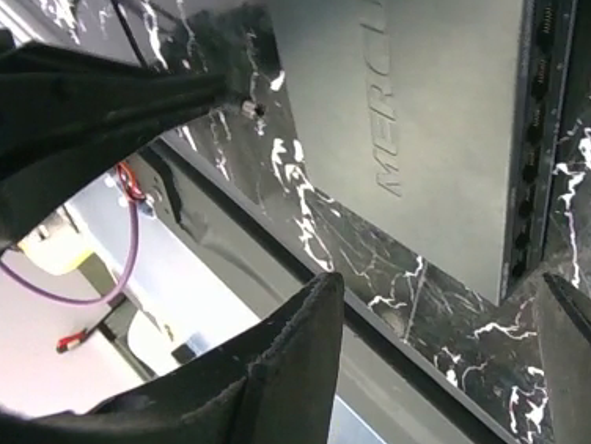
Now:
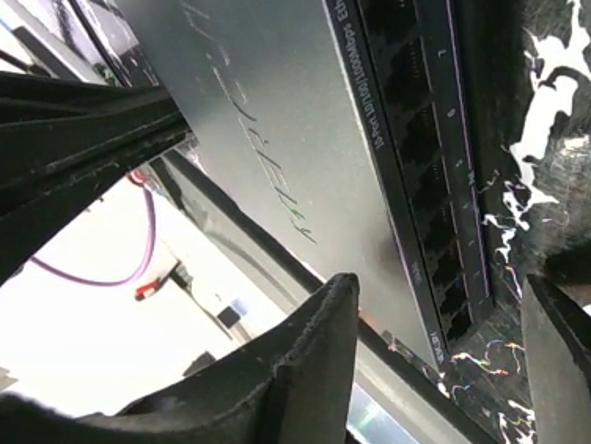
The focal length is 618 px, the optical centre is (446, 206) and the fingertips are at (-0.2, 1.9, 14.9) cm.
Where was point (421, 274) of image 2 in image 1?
[514, 200]
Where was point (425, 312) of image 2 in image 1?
[506, 239]
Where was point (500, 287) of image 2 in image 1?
[554, 235]
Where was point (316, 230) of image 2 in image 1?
[407, 182]
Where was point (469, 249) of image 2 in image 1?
[541, 193]
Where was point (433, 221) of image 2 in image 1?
[532, 154]
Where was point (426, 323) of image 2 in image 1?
[504, 250]
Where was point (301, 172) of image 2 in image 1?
[415, 120]
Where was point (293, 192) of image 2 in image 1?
[395, 145]
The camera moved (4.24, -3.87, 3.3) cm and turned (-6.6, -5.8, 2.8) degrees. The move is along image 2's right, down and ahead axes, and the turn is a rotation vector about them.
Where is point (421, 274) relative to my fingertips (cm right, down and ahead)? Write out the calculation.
In image 1: (514, 200)
Lens distortion: small
Without the rotation = (514, 200) rotated by (6.6, 5.8, -2.8) degrees = (577, 123)
Parallax in x = 577 - 421 = 156 px
Pixels from centre = 577 - 446 = 131 px
Depth = (focal length × move right - pixels from centre × move ahead) / parallax = (618 × 4.24 - 131 × 3.3) / 156 = (2620.32 - 432.3) / 156 = 2188.02 / 156 = 14.0 cm
Right of the camera = (x - centre x) × depth / focal length = (421 - 446) × 14.0 / 618 = -0.6 cm
Down from the camera = (y - centre y) × depth / focal length = (274 - 206) × 14.0 / 618 = 1.5 cm
From the fingertips = (right, down, depth) - fingertips = (-0.6, 1.5, 14.0) - (-0.2, 1.9, 14.9) = (-0.4, -0.4, -0.9) cm
Between the fingers? yes
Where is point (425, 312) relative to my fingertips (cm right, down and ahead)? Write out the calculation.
In image 1: (506, 239)
Lens distortion: small
Without the rotation = (506, 239) rotated by (6.6, 5.8, -2.8) degrees = (570, 163)
Parallax in y = 163 - 312 = -149 px
Pixels from centre = 163 - 206 = -43 px
Depth = (focal length × move down - pixels from centre × move ahead) / parallax = (618 × (-3.87) - (-43) × 3.3) / (-149) = (-2391.66 - (-141.9)) / (-149) = -2249.76 / (-149) = 15.1 cm
Right of the camera = (x - centre x) × depth / focal length = (425 - 446) × 15.1 / 618 = -0.5 cm
Down from the camera = (y - centre y) × depth / focal length = (312 - 206) × 15.1 / 618 = 2.6 cm
From the fingertips = (right, down, depth) - fingertips = (-0.5, 2.6, 15.1) - (-0.2, 1.9, 14.9) = (-0.3, 0.7, 0.2) cm
Between the fingers? yes
